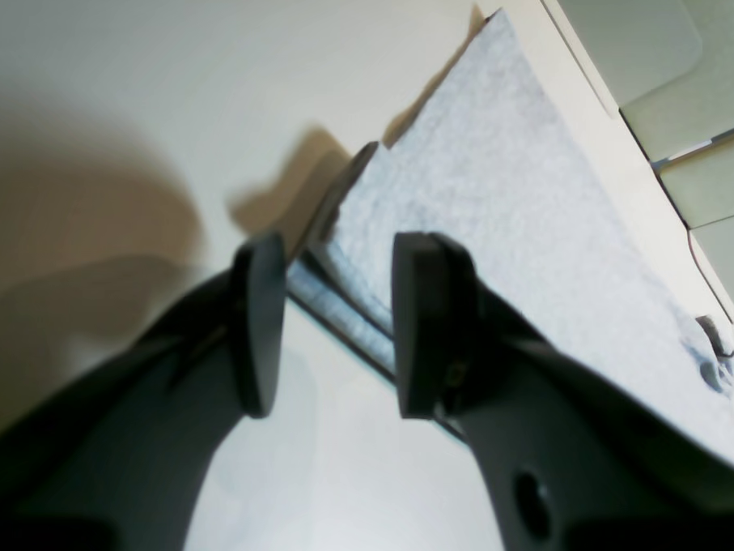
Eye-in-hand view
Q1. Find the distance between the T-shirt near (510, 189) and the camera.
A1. It's about 29.6 centimetres away.

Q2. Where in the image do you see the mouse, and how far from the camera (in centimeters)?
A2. I can't tell, because I don't see any mouse.

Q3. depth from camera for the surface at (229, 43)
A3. It's 17.4 centimetres away.

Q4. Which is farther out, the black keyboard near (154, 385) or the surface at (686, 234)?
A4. I don't see a black keyboard.

